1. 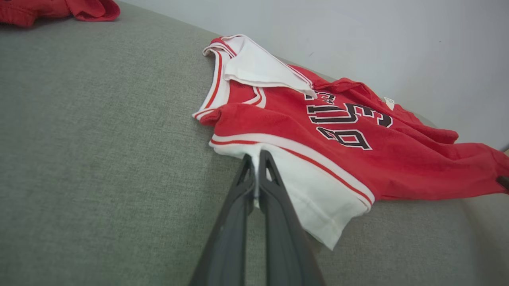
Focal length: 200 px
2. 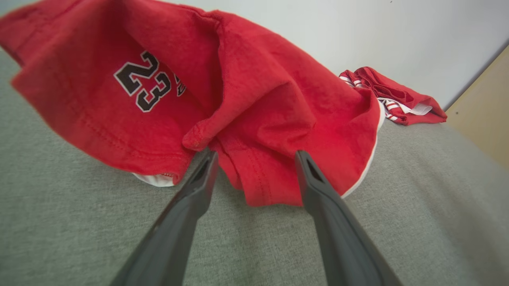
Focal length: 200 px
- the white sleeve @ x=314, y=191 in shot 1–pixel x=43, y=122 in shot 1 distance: 7.9 inches
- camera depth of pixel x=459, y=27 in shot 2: 27.3 inches
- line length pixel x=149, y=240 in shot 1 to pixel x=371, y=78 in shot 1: 30.4 inches
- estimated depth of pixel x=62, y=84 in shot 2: 3.1 inches
